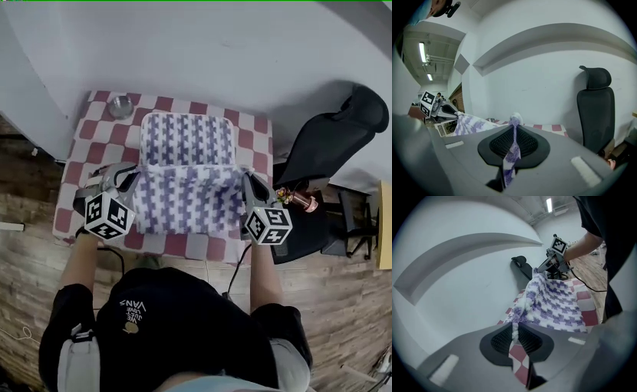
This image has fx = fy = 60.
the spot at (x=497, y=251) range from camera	60.8 centimetres
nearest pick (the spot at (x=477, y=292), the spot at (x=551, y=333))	The spot at (x=551, y=333)
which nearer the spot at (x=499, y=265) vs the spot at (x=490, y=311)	The spot at (x=490, y=311)
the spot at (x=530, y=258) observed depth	122.0 centimetres
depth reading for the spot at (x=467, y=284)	37.6 centimetres
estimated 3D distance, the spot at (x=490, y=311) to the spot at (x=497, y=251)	70.0 centimetres
